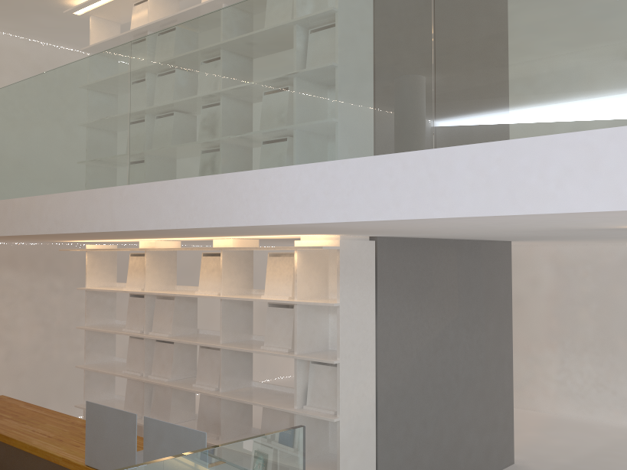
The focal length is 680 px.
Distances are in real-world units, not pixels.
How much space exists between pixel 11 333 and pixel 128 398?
1.95 metres

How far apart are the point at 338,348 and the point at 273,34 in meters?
1.91

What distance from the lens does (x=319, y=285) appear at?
4.34 metres

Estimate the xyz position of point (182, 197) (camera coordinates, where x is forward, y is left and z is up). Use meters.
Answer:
(3.01, 0.58, 0.16)

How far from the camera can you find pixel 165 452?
10.3ft

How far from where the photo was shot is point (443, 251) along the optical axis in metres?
4.82

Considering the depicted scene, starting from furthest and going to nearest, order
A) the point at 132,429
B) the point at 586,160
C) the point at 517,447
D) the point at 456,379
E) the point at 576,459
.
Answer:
the point at 517,447, the point at 576,459, the point at 456,379, the point at 132,429, the point at 586,160

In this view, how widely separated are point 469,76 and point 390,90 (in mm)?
316

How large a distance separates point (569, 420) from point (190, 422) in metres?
4.05

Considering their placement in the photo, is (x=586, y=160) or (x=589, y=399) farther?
(x=589, y=399)

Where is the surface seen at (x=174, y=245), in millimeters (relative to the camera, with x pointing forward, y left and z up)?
(5393, 1096, -81)

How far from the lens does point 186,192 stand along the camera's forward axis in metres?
2.99

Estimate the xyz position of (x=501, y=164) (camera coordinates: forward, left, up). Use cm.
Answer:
(199, -55, 21)

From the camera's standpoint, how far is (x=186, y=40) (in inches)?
126

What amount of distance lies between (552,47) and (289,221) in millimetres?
1103

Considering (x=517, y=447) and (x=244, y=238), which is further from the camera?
(x=517, y=447)

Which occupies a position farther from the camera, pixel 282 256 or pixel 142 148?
pixel 282 256

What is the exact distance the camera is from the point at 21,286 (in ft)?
22.3

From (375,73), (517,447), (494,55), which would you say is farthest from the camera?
(517,447)

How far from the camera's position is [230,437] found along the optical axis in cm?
472

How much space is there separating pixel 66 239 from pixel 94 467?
7.34ft

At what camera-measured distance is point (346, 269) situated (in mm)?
3998

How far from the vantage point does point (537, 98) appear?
80.2 inches
